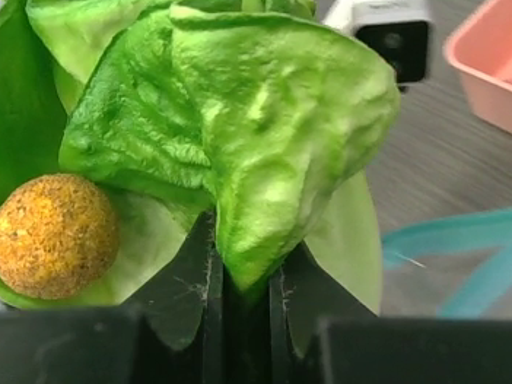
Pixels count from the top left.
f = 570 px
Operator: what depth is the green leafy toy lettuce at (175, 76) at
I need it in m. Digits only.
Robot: 0.108
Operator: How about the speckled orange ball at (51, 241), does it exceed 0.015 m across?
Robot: Yes.
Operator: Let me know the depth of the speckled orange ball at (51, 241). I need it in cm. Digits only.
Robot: 12.1
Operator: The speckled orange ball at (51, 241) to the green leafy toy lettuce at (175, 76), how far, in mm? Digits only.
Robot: 45
